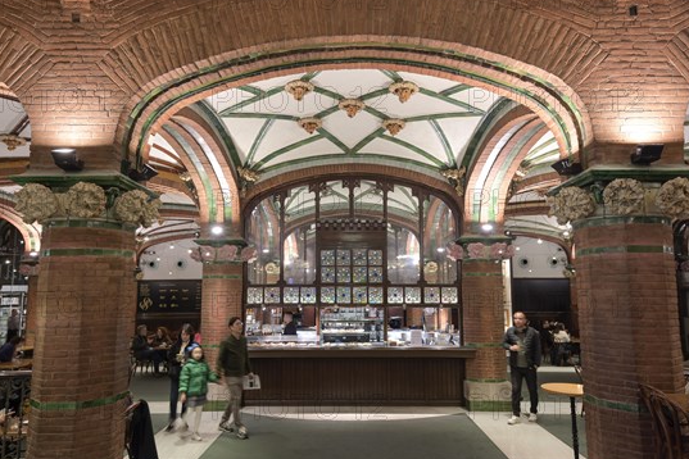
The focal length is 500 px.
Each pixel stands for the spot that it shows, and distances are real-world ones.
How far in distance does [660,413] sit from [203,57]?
5015 mm

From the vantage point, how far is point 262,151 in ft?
30.1

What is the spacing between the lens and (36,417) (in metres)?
4.31

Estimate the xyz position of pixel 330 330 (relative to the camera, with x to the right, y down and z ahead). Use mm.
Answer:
(-280, 1974, 9701)

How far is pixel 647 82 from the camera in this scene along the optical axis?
4708 mm

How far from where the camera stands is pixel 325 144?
30.3 feet

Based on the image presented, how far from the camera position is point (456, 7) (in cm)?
472

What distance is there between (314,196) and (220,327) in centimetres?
320

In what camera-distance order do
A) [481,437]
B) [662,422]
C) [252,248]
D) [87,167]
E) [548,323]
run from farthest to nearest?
[548,323] > [252,248] > [481,437] > [87,167] > [662,422]

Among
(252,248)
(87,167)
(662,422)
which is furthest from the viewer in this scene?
(252,248)

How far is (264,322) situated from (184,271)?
10.5 metres

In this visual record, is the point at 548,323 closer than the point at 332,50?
No

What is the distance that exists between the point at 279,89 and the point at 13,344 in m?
6.93

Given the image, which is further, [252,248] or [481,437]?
[252,248]

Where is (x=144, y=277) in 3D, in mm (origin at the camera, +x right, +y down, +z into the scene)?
(-8188, 1971, 20182)

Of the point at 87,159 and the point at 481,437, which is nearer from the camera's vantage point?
the point at 87,159

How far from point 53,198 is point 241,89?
3283 mm

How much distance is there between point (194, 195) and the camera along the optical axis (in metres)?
9.49

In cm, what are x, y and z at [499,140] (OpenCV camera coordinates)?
(244, -140, 790)

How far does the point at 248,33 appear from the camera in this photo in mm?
4779

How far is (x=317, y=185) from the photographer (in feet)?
33.1

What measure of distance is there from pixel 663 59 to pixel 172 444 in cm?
695

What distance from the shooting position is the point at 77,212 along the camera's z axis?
4464 mm
